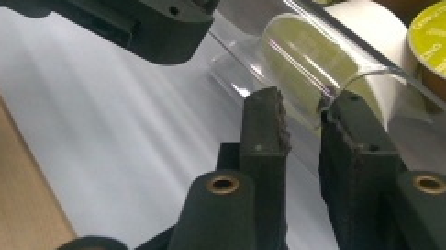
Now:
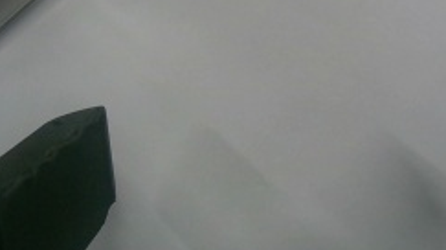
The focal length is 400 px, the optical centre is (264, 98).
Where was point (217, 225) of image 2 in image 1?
out of view
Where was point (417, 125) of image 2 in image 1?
out of view
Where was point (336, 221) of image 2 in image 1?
out of view
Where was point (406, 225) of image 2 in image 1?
out of view
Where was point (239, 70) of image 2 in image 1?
out of view
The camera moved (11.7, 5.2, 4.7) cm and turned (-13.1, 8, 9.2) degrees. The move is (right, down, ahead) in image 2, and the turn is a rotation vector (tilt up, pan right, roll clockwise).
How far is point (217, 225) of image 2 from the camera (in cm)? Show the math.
Match in image 1: out of view, so can't triangulate
Depth by eye ≈ 11.0 cm
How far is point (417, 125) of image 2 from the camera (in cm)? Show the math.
Match in image 1: out of view, so can't triangulate
Depth by eye ≈ 12.2 cm
